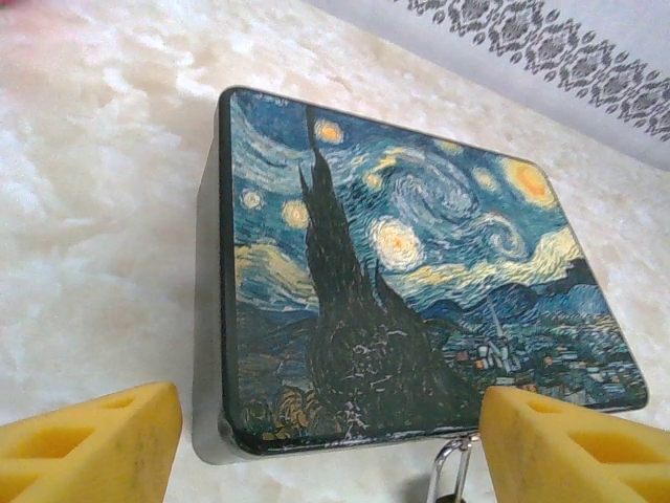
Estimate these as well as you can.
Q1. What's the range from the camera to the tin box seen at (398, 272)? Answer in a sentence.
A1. From the lens, the tin box seen at (398, 272) is about 19.9 centimeters away.

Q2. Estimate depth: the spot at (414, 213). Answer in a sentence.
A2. The spot at (414, 213) is at a depth of 22.4 centimeters.

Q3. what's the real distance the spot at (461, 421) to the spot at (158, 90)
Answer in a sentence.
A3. The spot at (158, 90) lies at a distance from the spot at (461, 421) of about 29.6 centimeters.

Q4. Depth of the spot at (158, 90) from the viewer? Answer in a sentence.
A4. The camera sees the spot at (158, 90) at a depth of 30.4 centimeters.

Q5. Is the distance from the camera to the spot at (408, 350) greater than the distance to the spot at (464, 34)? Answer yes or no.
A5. no

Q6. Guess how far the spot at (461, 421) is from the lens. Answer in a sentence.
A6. The range from the camera to the spot at (461, 421) is 17.4 centimeters.

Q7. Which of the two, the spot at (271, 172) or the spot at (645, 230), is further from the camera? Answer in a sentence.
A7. In this photo, of the spot at (271, 172) and the spot at (645, 230), the more distant one is the spot at (645, 230).

